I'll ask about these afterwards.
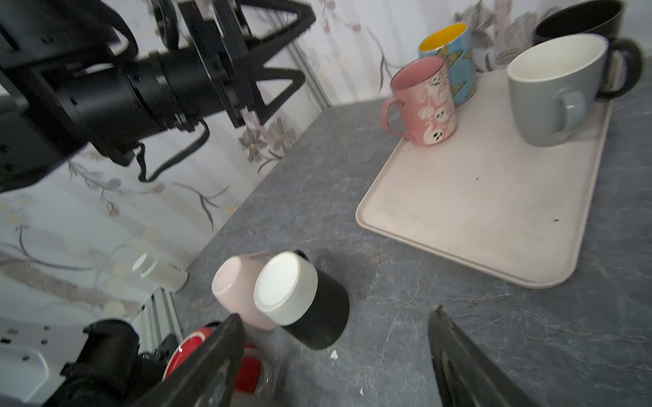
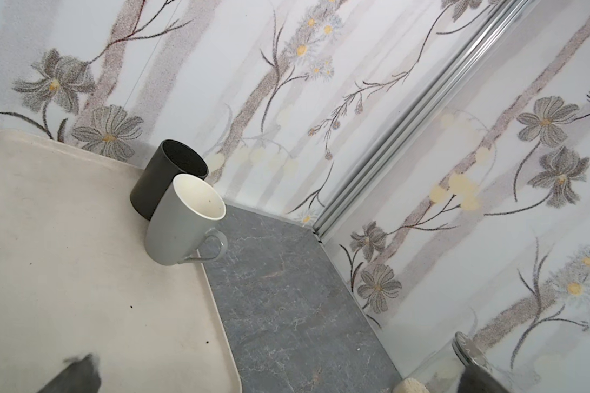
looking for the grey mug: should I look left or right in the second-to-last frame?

right

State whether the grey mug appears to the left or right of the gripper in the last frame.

left

